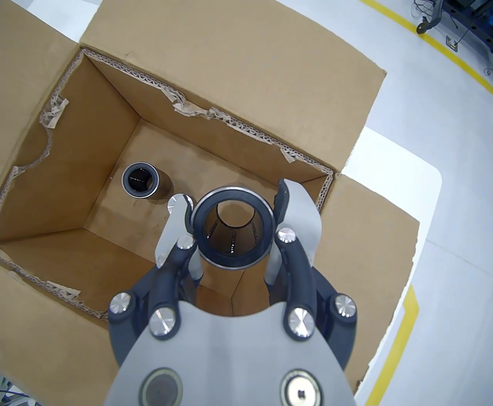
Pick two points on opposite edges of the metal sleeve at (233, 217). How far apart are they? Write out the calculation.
Actual size ≈ 4.9 cm
Edges: (233, 186), (233, 269)
Apparent size = 269 - 186 = 83 px
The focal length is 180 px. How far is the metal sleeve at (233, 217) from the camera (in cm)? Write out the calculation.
Distance from the camera = focal length * actual size / apparent size = 180 * 4.9 / 83 = 10.6 cm
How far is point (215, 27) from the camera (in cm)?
17.3
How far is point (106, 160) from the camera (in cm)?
28.9
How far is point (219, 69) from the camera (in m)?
0.175
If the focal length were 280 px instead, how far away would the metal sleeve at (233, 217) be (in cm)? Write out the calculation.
Distance from the camera = focal length * actual size / apparent size = 280 * 4.9 / 83 = 16.5 cm
